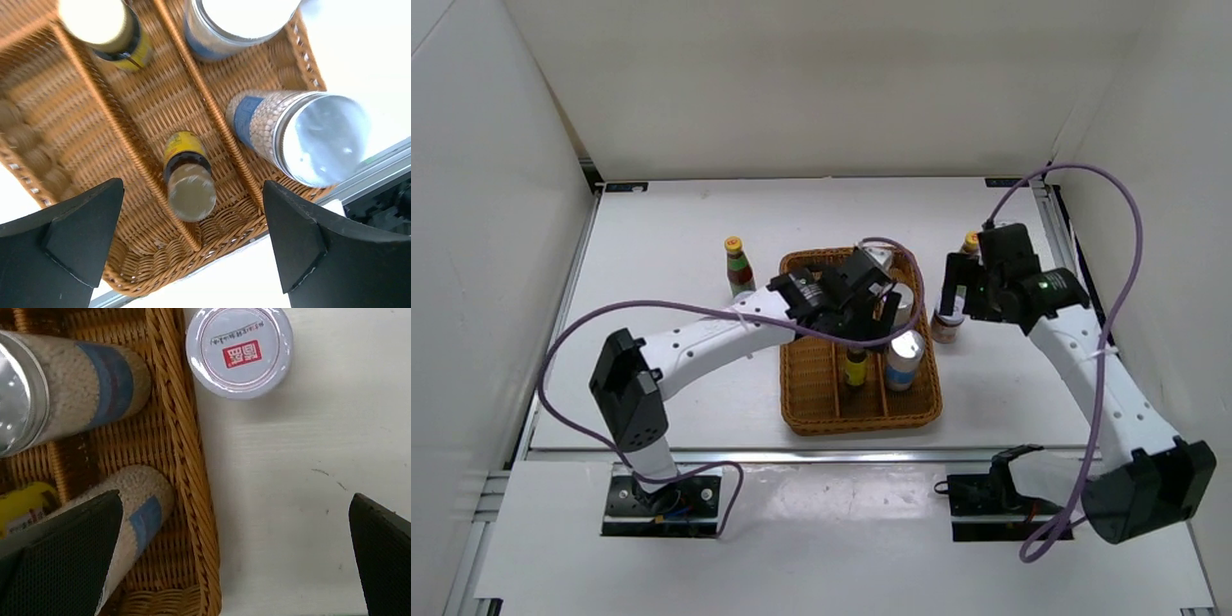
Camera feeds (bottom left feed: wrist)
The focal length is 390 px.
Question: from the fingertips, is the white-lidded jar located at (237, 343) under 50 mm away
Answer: no

